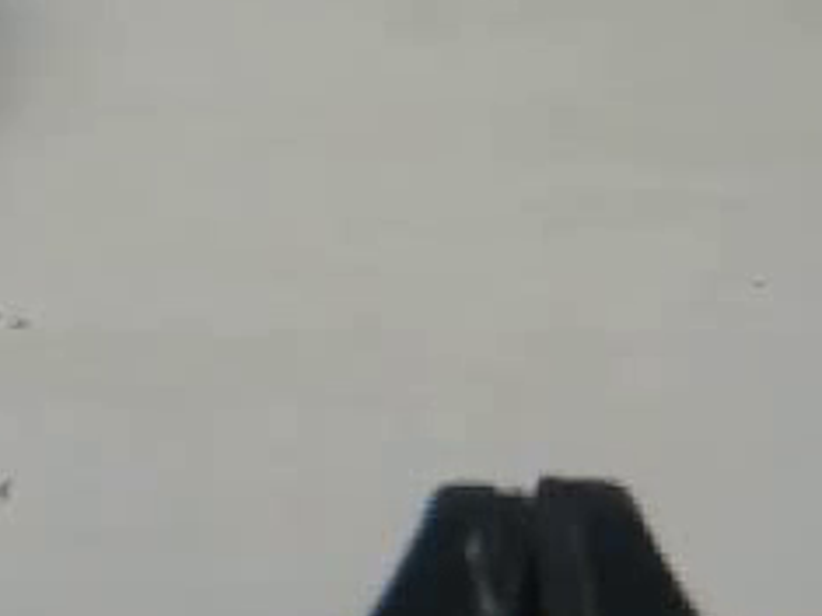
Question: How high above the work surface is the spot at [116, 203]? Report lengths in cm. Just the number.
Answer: 0.0

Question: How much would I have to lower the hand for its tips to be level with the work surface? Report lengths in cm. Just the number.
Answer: 16.1

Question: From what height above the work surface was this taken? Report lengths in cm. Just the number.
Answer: 26.0

